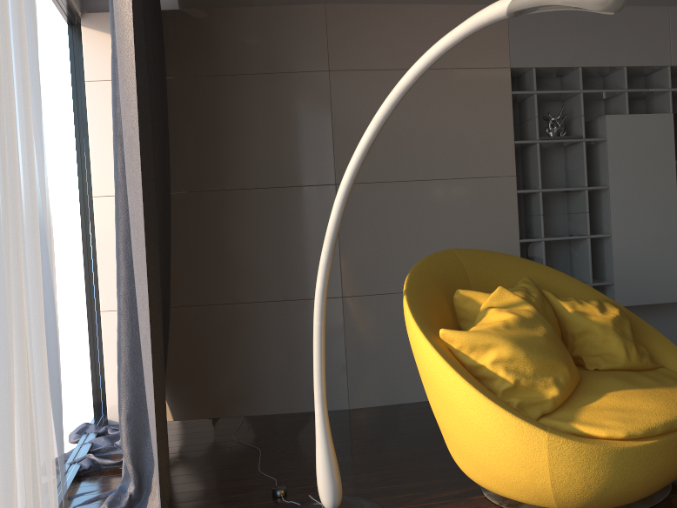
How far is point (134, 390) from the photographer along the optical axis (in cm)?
321

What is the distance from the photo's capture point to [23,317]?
2.60 meters

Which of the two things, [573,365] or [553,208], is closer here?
[573,365]

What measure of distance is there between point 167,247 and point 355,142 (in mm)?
1265

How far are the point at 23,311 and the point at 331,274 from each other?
2.37 metres

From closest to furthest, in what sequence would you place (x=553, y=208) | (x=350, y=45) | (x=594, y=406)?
(x=594, y=406), (x=350, y=45), (x=553, y=208)

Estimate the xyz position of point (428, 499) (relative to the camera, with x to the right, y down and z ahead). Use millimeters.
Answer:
(368, 1006, 3134)

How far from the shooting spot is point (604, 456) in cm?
248

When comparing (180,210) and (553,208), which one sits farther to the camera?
(553,208)

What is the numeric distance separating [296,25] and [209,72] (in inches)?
23.6

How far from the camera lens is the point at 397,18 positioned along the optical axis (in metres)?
4.74

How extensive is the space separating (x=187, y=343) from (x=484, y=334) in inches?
102

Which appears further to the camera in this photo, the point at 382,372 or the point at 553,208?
the point at 553,208

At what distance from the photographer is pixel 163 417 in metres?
3.11

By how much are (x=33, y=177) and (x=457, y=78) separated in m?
2.77

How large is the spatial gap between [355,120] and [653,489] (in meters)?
2.87

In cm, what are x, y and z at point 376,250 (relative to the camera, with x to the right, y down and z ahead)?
(24, -2, 478)

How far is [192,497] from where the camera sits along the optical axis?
346 cm

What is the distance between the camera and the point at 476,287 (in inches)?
137

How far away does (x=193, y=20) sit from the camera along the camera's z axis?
15.7 ft

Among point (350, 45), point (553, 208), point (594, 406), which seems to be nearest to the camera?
point (594, 406)

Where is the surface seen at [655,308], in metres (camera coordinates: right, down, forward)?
(2.30, 0.40, 5.32)

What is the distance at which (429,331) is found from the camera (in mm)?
2812
